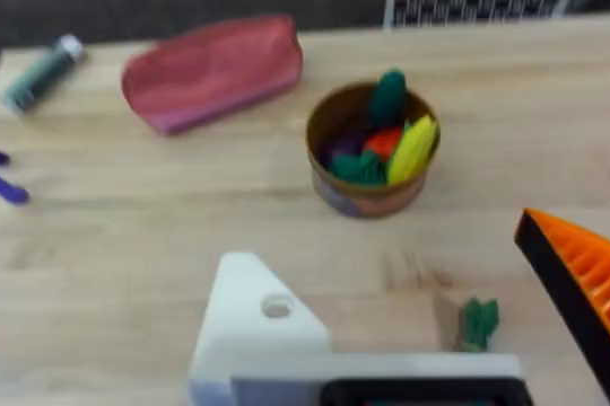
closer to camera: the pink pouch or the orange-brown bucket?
the orange-brown bucket
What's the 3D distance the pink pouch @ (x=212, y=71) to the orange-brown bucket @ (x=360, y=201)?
10.5 inches
